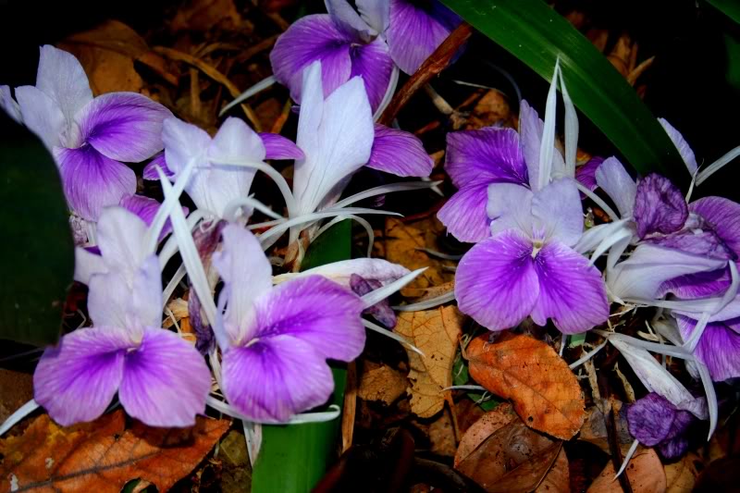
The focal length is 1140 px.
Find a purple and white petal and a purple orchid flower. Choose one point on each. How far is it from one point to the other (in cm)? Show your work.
Purple and white petal: pixel (330, 139), depth ≈ 34.3 cm
Purple orchid flower: pixel (124, 342), depth ≈ 31.8 cm
Difference in the image plane ≈ 8.2 cm
Depth difference = 34.3 − 31.8 = 2.5 cm
Total distance = √(difference in the image plane² + depth difference²) = √(8.2² + 2.5²) = 8.6 cm
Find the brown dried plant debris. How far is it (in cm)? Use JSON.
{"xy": [530, 381], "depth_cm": 37.1}
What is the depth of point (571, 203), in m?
0.331
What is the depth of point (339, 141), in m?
0.342
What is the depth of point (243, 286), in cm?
31.5
